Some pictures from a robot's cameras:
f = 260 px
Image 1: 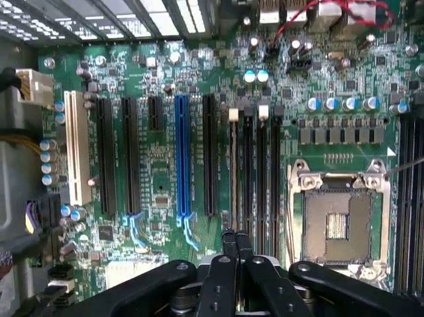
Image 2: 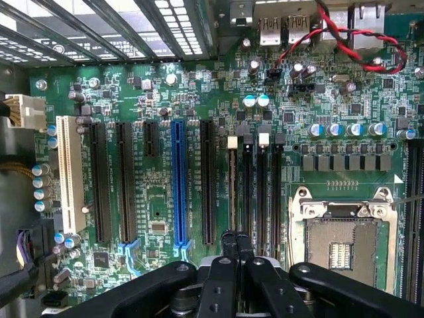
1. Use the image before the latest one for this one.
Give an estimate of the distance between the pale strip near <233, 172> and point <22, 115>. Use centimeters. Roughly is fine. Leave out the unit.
17
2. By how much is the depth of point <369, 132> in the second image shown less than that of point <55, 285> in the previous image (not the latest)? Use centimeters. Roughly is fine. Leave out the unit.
3
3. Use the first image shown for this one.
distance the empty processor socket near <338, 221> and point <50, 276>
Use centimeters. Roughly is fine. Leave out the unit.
23
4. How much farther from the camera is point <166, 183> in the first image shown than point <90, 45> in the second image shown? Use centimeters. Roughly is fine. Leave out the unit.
4
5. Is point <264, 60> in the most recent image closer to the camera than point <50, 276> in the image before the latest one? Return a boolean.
true
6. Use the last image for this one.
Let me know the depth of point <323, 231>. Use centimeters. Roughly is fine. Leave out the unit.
19
